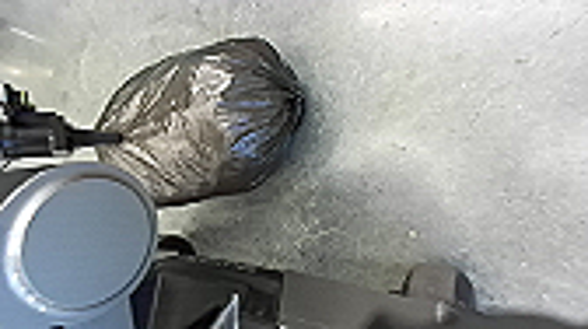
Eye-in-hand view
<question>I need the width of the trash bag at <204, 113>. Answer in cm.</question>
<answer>22.9 centimeters or so.</answer>
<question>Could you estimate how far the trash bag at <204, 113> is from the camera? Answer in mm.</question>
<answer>I'd say 459 millimeters.</answer>
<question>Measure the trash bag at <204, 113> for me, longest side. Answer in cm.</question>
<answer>It's about 35.6 centimeters long.</answer>
